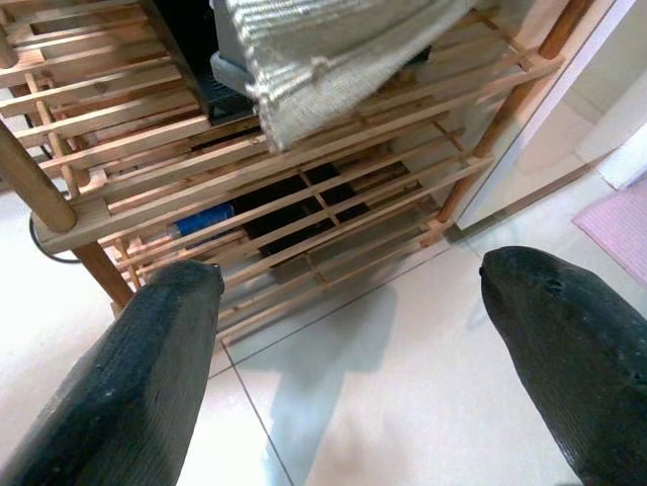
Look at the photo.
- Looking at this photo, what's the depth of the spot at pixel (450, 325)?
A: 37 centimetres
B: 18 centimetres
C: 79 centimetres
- C
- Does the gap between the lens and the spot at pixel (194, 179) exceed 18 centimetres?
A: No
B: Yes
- B
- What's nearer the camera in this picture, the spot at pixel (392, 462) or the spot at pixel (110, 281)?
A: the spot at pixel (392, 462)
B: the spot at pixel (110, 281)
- B
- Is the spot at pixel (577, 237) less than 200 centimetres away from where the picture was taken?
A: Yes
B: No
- A
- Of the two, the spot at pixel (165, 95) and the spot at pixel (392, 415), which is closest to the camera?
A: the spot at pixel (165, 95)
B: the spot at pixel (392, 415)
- A
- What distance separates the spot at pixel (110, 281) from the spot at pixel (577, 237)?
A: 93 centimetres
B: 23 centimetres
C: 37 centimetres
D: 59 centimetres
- A
